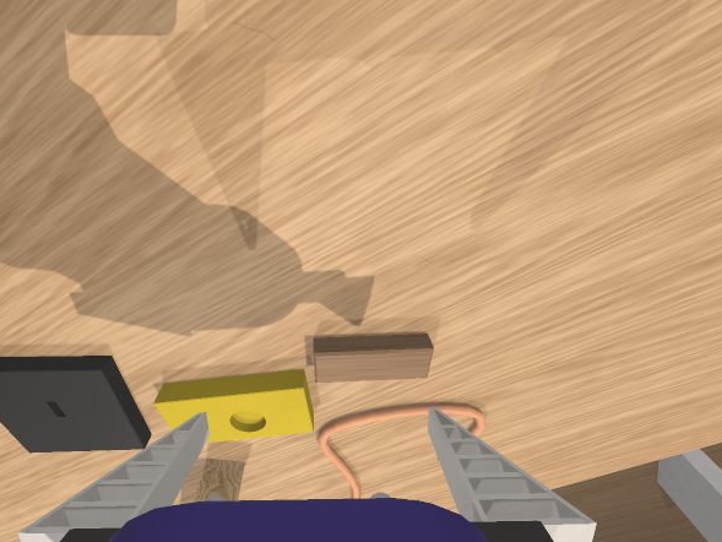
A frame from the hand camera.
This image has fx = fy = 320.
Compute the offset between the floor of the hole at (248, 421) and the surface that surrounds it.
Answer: 0.005 meters.
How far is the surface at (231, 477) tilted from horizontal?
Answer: 90 degrees.
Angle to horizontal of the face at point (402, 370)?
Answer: 0 degrees.
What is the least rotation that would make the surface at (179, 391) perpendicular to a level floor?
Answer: 0 degrees.
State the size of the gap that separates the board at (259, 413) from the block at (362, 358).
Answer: 0.007 meters.
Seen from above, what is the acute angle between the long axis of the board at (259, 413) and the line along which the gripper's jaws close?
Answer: 4 degrees.
